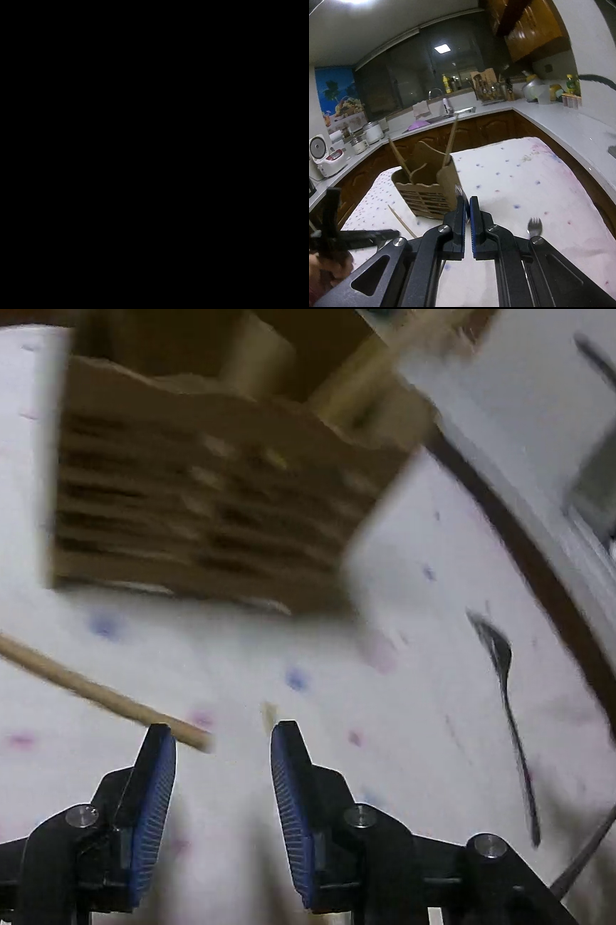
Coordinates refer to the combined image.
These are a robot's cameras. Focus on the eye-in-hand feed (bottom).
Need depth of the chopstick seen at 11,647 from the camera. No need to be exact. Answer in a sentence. The camera sees the chopstick seen at 11,647 at a depth of 6 in.
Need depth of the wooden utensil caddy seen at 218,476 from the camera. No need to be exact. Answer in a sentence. The camera sees the wooden utensil caddy seen at 218,476 at a depth of 6 in.
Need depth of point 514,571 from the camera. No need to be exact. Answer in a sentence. The camera sees point 514,571 at a depth of 17 in.
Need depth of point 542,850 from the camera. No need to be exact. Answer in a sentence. The camera sees point 542,850 at a depth of 9 in.
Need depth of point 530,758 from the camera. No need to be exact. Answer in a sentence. The camera sees point 530,758 at a depth of 11 in.
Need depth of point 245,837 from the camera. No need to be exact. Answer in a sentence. The camera sees point 245,837 at a depth of 6 in.
